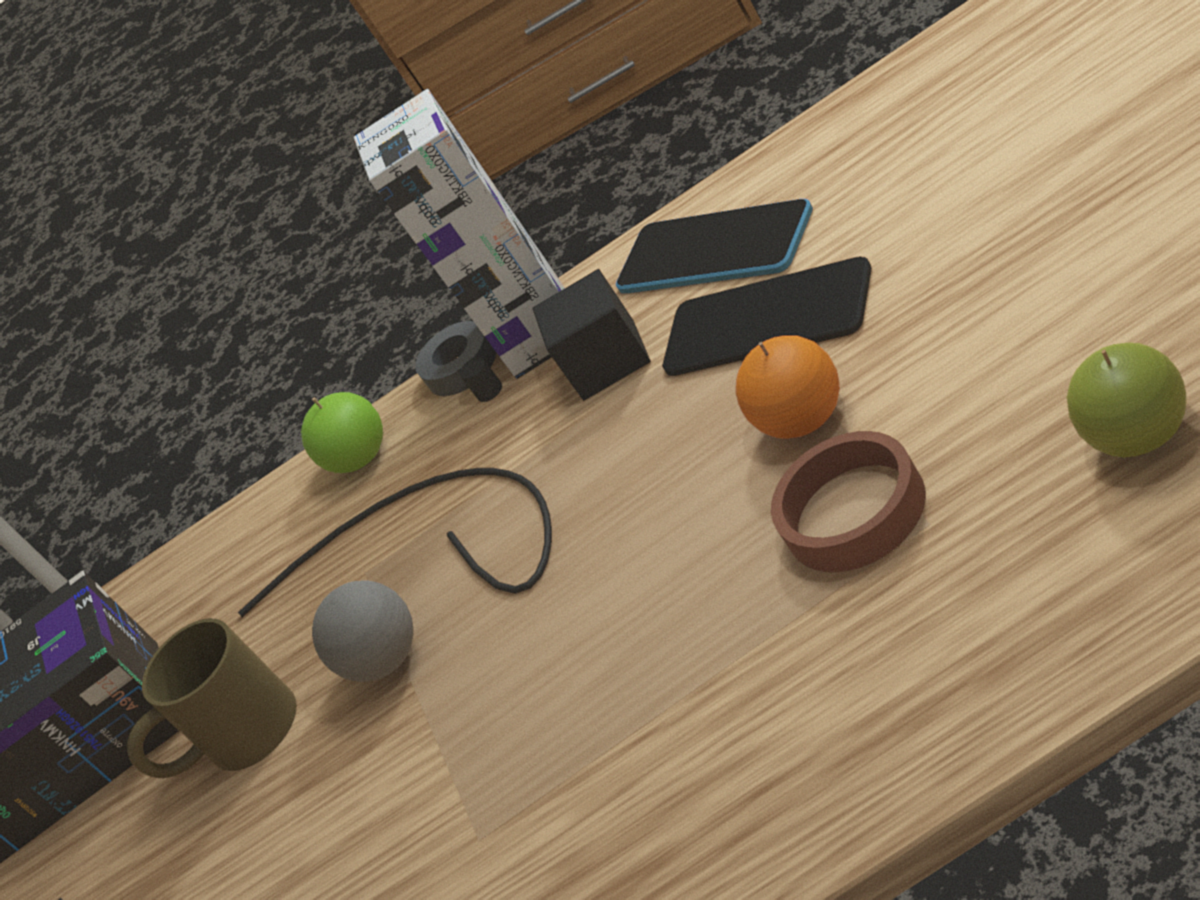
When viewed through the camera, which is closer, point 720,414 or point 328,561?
point 720,414

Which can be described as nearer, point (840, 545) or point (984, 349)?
point (840, 545)

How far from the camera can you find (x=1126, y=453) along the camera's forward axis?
1082 mm

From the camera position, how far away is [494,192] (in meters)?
1.401

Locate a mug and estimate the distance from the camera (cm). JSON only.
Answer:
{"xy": [219, 708], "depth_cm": 126.8}

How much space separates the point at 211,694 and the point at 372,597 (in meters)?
0.122

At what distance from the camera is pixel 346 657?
1.255m

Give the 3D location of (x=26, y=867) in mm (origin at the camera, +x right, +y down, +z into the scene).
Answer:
(-397, 289, 1347)

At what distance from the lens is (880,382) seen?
4.108 feet

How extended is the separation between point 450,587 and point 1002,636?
16.40 inches

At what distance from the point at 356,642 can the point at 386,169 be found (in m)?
0.326

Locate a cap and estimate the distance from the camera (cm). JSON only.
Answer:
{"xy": [481, 379], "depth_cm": 144.1}

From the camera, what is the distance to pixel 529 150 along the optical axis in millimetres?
3360

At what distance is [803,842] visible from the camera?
1033mm

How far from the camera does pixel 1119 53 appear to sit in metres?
1.363

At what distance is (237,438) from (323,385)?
0.561 ft

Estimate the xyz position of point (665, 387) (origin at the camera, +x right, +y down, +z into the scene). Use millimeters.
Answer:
(46, -44, 1359)

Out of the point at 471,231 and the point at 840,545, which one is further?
the point at 471,231

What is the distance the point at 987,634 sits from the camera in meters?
1.068
